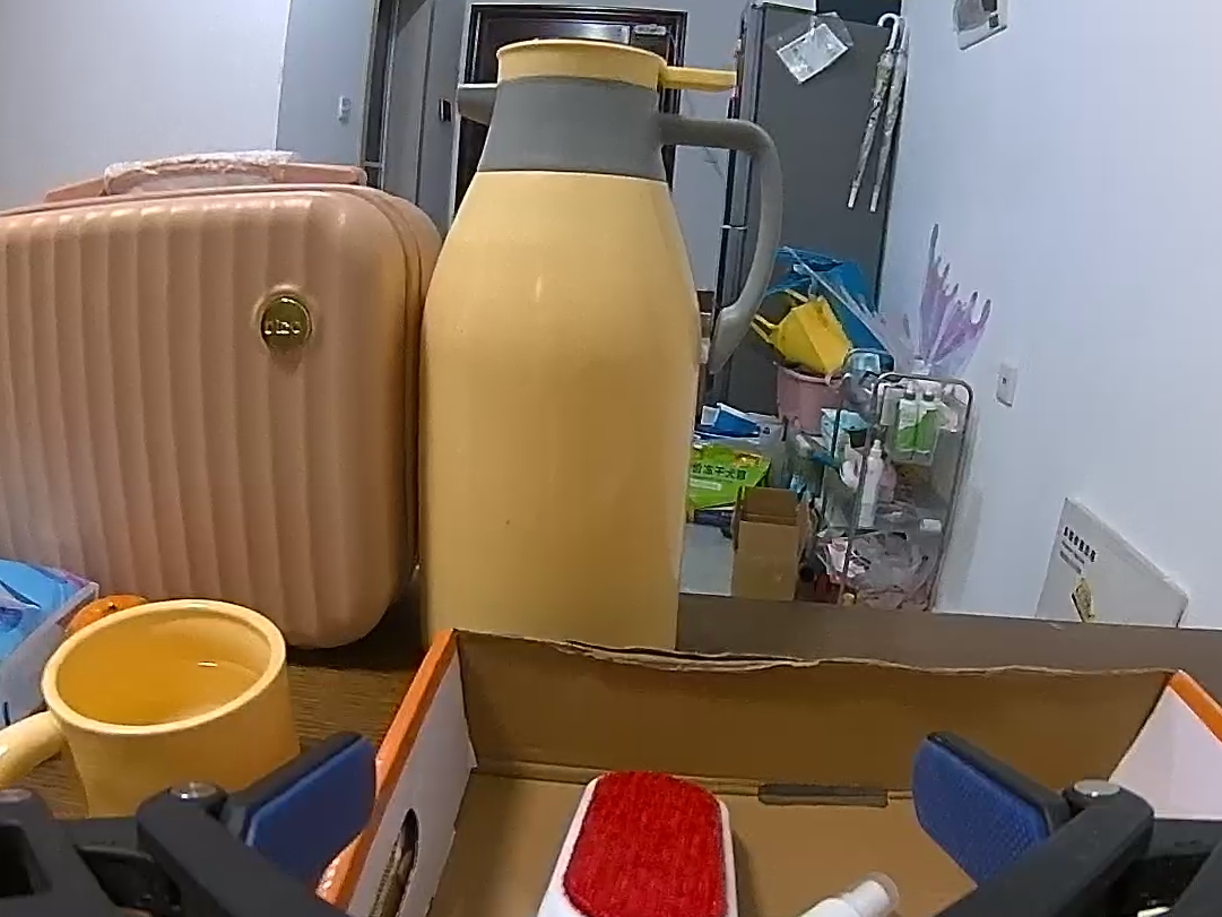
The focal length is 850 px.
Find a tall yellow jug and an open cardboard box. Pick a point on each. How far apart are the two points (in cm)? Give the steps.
Tall yellow jug: pixel (564, 366), depth ≈ 36.6 cm
Open cardboard box: pixel (798, 689), depth ≈ 33.4 cm
Difference across the image ≈ 16.7 cm
Depth difference = 36.6 - 33.4 = 3.2 cm
Distance = √(difference across the image² + depth difference²) = √(16.7² + 3.2²) = 17.0 cm
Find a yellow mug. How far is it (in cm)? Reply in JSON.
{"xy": [169, 700], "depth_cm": 30.4}
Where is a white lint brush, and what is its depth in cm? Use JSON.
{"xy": [643, 853], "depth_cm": 24.4}
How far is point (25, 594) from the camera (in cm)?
32.5
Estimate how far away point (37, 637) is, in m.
0.316
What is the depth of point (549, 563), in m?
0.395
